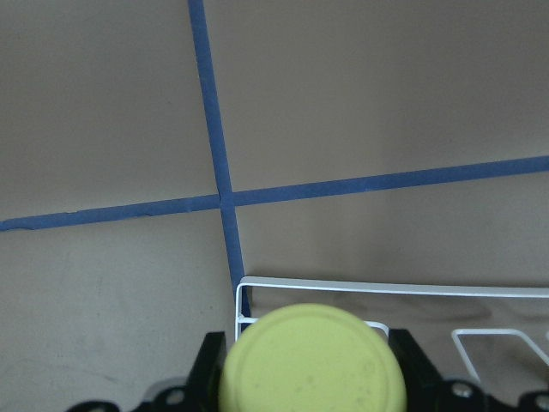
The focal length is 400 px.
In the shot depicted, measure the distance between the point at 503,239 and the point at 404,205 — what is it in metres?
0.068

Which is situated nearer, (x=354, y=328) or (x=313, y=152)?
(x=354, y=328)

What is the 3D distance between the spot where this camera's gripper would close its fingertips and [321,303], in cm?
11.6

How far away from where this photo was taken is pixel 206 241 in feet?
0.912

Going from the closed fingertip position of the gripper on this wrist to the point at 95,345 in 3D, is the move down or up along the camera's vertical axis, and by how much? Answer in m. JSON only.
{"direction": "down", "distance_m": 0.046}

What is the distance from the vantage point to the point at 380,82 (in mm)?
253

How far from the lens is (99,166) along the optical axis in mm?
277

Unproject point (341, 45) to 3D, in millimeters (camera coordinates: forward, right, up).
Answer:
(252, 41, 101)

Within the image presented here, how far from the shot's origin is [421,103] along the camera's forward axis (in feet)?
0.831

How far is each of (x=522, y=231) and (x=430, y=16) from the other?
0.149 metres

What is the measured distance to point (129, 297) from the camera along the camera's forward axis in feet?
0.948

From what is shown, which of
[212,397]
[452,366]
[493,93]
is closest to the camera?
[212,397]

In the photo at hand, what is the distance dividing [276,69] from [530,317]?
0.772 ft

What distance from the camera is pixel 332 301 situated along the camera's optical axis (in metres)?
0.274

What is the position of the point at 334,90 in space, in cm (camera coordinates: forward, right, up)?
(25.6, 3.7, 7.4)

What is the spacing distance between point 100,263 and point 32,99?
0.123 m

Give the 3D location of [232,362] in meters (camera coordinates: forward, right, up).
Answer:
(0.127, -0.014, -0.050)

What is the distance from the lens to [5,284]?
29.6 cm

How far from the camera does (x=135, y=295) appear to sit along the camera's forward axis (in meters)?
0.288

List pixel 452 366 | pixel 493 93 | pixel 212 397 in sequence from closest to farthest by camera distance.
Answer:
pixel 212 397
pixel 493 93
pixel 452 366

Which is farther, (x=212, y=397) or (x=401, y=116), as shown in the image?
(x=401, y=116)

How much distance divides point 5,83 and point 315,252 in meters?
0.243

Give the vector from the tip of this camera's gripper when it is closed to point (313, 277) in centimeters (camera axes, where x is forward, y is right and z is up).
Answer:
(11.5, 1.4, 0.8)

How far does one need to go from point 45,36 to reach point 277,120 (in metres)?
0.166

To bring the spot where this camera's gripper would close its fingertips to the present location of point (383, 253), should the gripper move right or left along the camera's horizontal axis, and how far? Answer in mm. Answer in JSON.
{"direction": "right", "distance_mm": 61}

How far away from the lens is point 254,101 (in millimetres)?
262

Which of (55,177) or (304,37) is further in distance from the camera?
(55,177)
